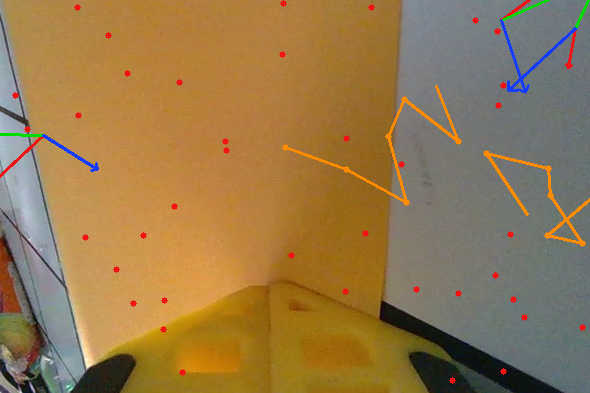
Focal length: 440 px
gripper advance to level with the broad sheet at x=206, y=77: 0.7 inches
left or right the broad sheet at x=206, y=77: left
